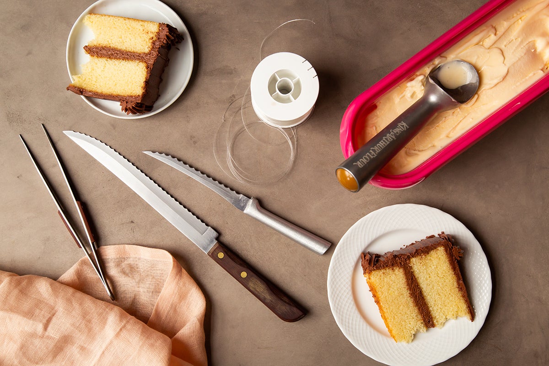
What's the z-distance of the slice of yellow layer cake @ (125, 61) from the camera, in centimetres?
I'd estimate 51.0 cm.
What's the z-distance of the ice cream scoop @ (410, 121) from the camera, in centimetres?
I'd estimate 42.1 cm.
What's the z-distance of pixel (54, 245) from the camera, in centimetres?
I'd estimate 53.7 cm.
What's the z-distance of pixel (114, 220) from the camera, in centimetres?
I'd estimate 53.4 cm.
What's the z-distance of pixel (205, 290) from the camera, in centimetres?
I'd estimate 53.2 cm.
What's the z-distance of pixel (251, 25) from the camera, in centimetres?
I'd estimate 53.5 cm.
